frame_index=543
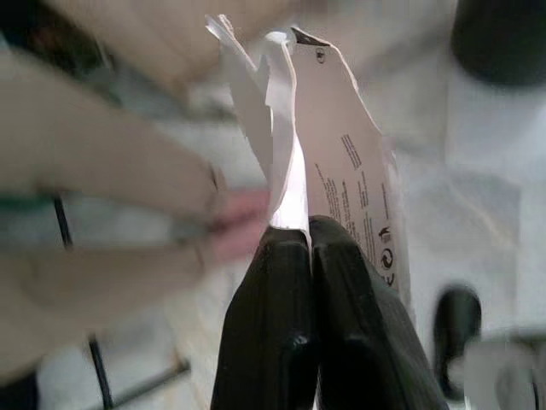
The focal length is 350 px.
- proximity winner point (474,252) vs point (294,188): Point (294,188)
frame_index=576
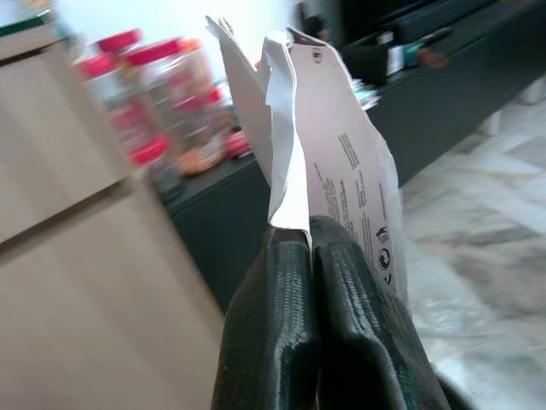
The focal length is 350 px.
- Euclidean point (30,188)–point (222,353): 28.0 cm
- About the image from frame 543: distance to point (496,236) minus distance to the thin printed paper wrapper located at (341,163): 42.6 cm
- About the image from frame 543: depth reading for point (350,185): 14.1 cm
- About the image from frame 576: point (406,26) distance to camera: 84.7 cm
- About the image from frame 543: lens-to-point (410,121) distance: 64.2 cm
